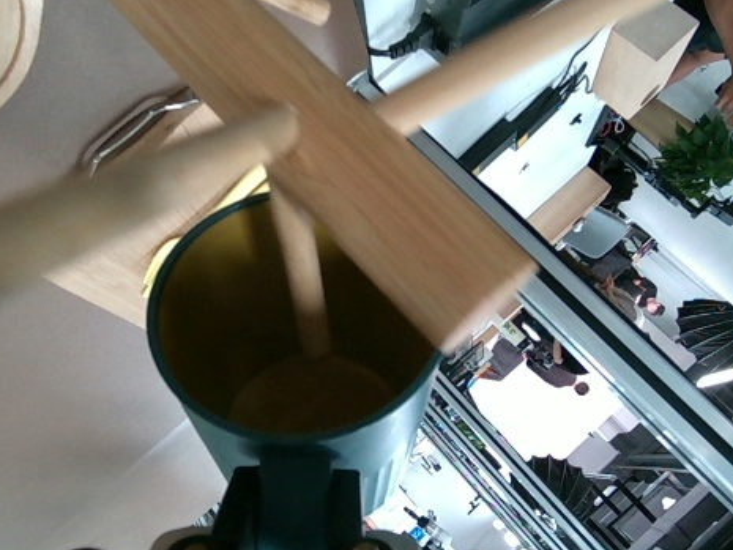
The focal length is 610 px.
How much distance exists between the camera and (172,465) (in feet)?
3.614

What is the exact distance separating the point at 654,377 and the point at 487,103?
20.66 inches

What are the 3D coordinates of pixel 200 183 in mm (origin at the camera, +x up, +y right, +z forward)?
(14, -26, 93)

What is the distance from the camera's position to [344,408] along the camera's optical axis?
19.8 cm

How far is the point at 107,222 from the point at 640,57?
1134 millimetres

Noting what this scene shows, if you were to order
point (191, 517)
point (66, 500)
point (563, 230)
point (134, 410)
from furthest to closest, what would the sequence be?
point (563, 230) > point (191, 517) > point (66, 500) > point (134, 410)

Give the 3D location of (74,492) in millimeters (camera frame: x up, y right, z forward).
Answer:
(-319, -428, 860)

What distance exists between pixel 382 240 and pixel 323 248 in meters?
0.058

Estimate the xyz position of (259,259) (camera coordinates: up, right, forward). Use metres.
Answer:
(0.005, -0.032, 0.183)

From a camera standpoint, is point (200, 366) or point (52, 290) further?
point (52, 290)

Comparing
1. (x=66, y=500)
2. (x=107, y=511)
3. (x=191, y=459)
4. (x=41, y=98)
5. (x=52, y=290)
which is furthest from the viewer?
(x=191, y=459)

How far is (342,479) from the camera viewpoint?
0.146m

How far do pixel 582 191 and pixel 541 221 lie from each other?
0.154 meters

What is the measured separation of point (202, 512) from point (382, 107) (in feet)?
5.584

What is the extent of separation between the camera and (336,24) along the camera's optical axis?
0.506 meters

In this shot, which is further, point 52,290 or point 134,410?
point 134,410

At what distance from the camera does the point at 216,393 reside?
0.188 m

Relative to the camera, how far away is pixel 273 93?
0.403 feet

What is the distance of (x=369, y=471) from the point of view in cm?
15.5

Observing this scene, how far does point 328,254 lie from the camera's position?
0.569ft

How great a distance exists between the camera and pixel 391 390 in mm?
206

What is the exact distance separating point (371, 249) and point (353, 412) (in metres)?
0.096

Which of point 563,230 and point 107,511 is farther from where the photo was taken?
point 563,230
